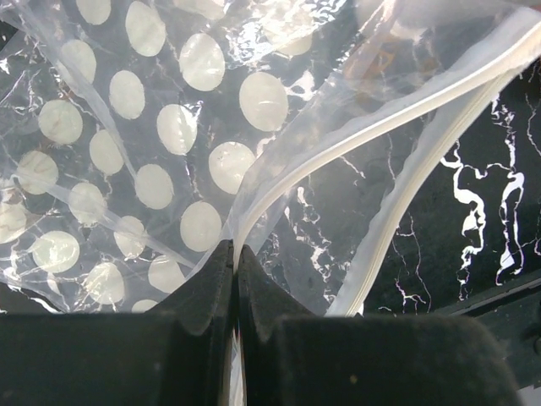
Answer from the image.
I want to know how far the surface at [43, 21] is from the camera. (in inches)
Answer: 8.6 in from the camera.
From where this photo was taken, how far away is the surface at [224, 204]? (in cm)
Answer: The camera is 28.1 cm from the surface at [224, 204].
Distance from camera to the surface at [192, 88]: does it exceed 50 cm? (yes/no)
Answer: No.
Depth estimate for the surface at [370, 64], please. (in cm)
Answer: 26.4 cm, roughly.
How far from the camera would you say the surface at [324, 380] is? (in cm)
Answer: Looks like 3.0 cm.
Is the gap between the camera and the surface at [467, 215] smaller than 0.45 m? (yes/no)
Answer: Yes.
